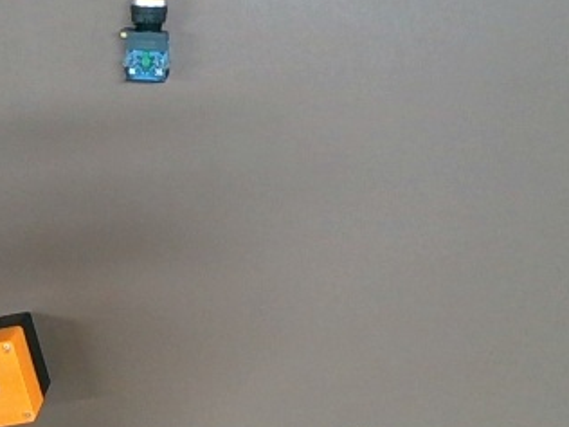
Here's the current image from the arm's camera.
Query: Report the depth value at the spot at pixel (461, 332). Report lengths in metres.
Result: 0.666
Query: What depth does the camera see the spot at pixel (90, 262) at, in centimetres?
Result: 61.3
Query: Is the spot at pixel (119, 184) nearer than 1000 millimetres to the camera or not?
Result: yes
